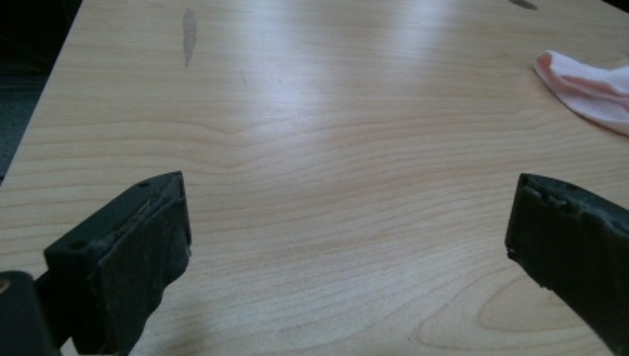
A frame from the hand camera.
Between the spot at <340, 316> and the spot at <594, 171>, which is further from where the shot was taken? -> The spot at <594, 171>.
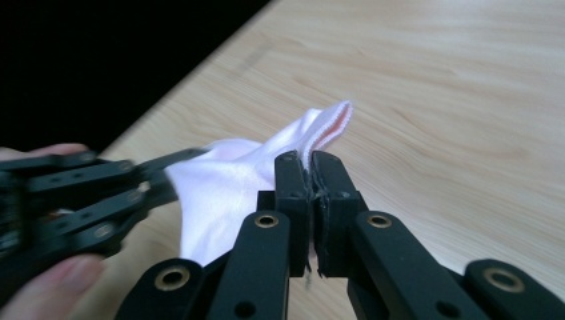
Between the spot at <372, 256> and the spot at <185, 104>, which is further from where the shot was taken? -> The spot at <185, 104>.
